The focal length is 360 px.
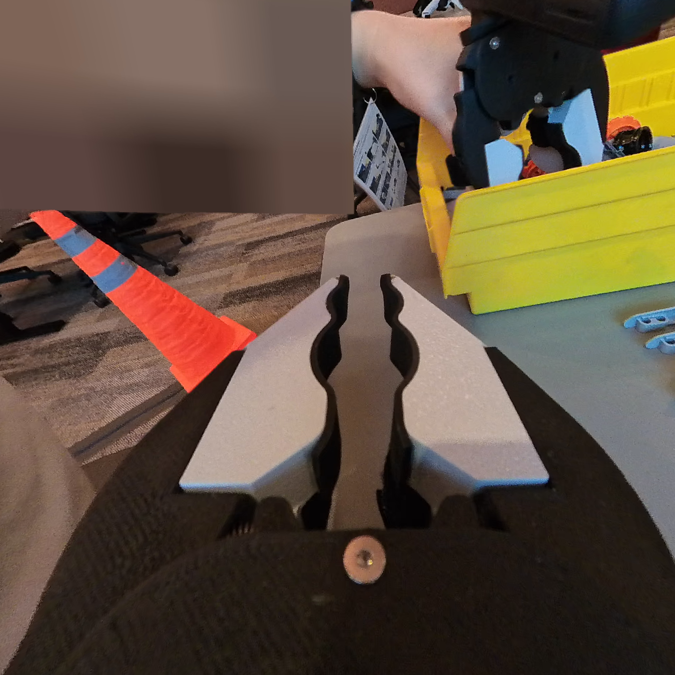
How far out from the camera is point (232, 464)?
71mm

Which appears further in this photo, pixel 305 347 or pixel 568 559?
pixel 305 347

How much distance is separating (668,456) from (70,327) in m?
2.447

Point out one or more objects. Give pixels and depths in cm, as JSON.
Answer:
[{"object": "grey table", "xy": [545, 367], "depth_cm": 21.0}]

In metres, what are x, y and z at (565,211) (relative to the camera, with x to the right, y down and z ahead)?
(0.127, -0.071, 0.184)

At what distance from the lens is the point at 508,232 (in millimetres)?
198

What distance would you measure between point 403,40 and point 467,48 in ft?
0.221

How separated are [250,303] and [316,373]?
5.448ft

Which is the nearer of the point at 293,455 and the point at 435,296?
the point at 293,455

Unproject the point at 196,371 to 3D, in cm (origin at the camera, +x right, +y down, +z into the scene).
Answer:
(-47.4, 10.7, 130.3)

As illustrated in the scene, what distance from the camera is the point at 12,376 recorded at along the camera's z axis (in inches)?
73.12

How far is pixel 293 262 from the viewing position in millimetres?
1843

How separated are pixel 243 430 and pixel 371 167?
4.322 ft

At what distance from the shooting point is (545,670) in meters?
0.042

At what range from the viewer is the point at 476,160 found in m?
0.210

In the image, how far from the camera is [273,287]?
1.732m

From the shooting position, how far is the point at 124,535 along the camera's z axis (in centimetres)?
6.3

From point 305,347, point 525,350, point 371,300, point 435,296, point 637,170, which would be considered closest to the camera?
point 305,347
